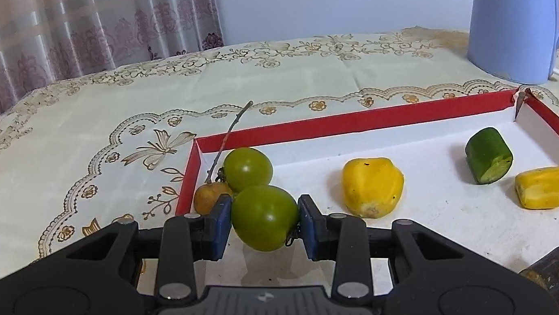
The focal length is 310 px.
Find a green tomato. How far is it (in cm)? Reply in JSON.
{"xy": [263, 211], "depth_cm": 12.7}
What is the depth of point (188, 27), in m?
1.171
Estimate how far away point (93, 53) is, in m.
0.823
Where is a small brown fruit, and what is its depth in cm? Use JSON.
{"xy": [203, 192], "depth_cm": 19.0}
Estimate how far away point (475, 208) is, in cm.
17.0
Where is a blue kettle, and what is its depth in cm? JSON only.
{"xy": [516, 33], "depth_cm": 29.2}
